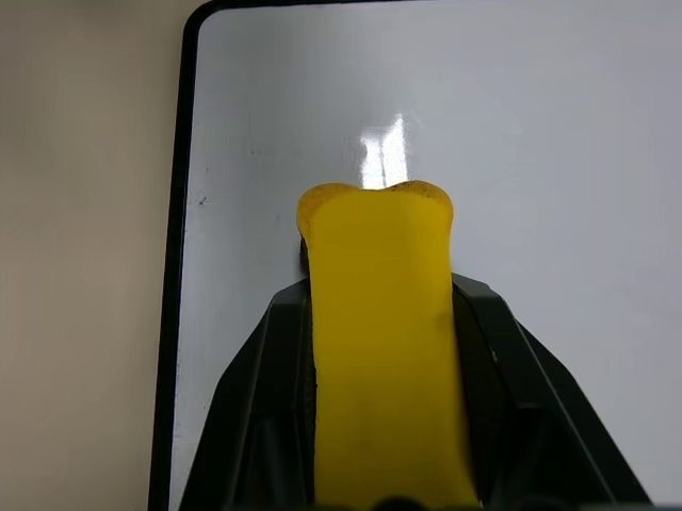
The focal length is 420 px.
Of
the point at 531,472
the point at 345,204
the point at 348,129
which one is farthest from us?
the point at 348,129

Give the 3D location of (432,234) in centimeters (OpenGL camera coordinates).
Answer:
(2.0, 0.4, -8.5)

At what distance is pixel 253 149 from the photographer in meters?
0.122

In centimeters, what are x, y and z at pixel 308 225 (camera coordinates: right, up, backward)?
(-0.6, 0.6, -8.9)

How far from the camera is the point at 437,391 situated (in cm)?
7.4

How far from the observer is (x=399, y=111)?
12.6 centimetres

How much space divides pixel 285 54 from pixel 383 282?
0.087m

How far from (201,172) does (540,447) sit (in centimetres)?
10.3

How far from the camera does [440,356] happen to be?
0.076 metres

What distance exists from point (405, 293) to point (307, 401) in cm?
2.8

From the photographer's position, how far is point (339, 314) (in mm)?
79

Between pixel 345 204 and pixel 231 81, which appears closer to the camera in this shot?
pixel 345 204

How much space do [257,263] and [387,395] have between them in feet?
0.177

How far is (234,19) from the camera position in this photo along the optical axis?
0.435 ft

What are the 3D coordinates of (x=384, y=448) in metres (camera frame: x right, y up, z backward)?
(0.008, -0.033, -0.071)

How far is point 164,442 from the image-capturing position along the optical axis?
0.102 meters

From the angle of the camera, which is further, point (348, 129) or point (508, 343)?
point (348, 129)

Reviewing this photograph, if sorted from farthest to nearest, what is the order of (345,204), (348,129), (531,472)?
(348,129), (345,204), (531,472)

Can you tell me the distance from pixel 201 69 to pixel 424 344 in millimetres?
106

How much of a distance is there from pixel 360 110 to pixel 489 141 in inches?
1.54

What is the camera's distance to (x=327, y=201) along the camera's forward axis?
0.292 ft

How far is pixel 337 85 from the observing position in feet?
0.420
